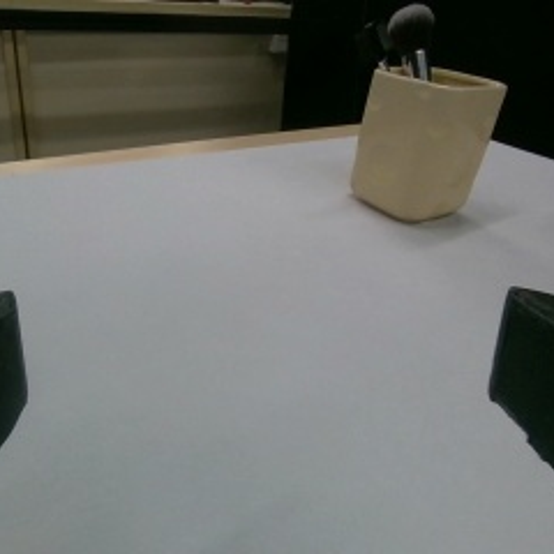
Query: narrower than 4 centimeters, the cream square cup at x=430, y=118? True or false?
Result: False.
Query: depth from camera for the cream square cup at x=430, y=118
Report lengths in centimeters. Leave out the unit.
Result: 36.3
